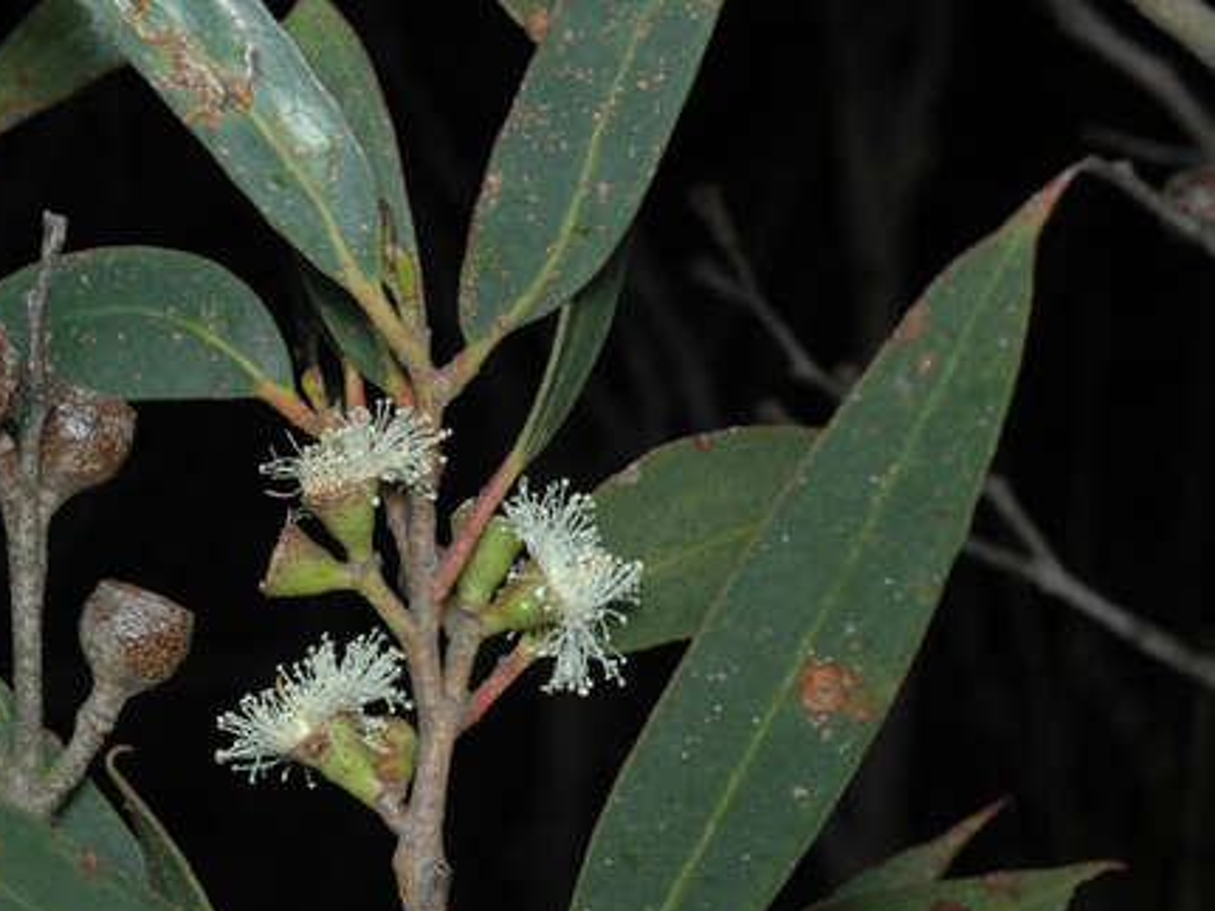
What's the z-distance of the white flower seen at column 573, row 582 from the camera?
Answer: 19.9cm
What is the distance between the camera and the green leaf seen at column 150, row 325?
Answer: 20.6cm
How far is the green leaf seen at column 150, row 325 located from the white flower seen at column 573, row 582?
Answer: 3.8cm
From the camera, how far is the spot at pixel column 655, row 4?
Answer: 19.4cm
